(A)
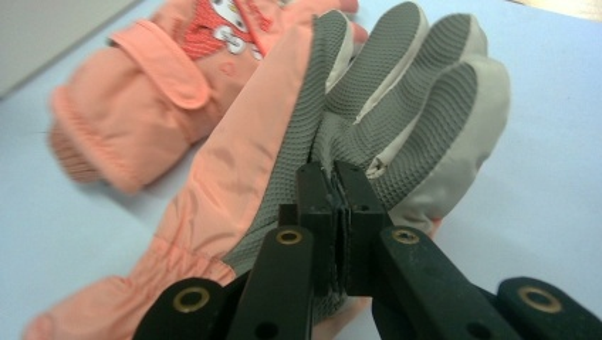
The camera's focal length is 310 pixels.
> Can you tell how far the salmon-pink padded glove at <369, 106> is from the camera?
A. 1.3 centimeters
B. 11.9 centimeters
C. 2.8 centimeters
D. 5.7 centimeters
B
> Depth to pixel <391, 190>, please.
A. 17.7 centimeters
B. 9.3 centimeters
B
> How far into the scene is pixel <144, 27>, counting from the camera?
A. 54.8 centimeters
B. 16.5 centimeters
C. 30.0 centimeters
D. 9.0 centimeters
B
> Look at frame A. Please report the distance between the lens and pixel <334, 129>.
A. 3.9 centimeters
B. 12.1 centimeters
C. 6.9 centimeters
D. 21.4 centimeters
B
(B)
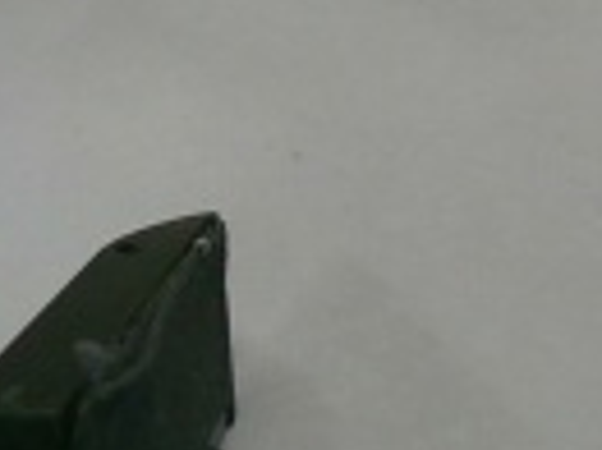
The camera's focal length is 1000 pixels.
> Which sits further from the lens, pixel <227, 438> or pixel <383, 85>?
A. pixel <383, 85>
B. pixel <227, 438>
A
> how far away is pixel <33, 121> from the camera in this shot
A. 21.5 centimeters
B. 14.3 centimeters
B
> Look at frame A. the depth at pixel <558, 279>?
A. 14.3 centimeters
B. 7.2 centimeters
A
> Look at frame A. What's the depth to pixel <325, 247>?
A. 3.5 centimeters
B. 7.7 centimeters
B
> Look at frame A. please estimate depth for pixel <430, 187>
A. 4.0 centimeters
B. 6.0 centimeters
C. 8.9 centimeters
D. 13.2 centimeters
C
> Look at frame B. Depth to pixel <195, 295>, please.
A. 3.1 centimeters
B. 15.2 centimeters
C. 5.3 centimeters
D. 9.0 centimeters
D
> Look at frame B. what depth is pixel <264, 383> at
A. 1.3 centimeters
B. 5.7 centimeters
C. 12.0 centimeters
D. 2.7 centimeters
C
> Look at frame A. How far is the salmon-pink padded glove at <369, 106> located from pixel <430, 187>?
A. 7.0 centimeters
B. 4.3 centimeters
B
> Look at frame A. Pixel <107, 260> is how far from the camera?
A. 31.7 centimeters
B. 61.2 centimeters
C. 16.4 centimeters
C
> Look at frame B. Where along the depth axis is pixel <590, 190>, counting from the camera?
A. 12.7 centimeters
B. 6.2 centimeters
A
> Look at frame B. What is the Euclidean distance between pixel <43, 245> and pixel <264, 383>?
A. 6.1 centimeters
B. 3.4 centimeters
B
